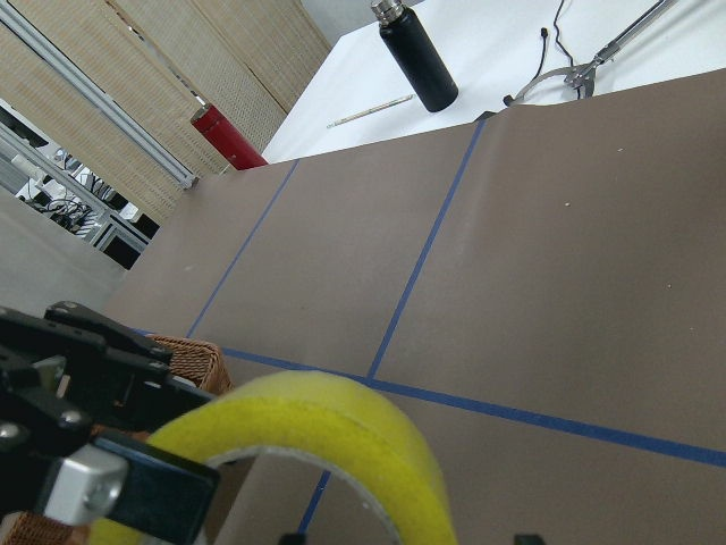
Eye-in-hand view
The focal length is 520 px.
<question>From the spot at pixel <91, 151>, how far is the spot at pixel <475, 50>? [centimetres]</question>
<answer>around 130.1 centimetres</answer>
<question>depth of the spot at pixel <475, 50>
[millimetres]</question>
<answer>around 1089 millimetres</answer>
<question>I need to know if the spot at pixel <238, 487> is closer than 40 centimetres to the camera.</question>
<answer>no</answer>
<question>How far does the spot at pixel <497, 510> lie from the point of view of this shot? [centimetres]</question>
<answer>around 40.1 centimetres</answer>
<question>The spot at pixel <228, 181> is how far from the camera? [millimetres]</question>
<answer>around 1150 millimetres</answer>
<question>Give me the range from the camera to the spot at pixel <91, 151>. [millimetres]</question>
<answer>around 1726 millimetres</answer>
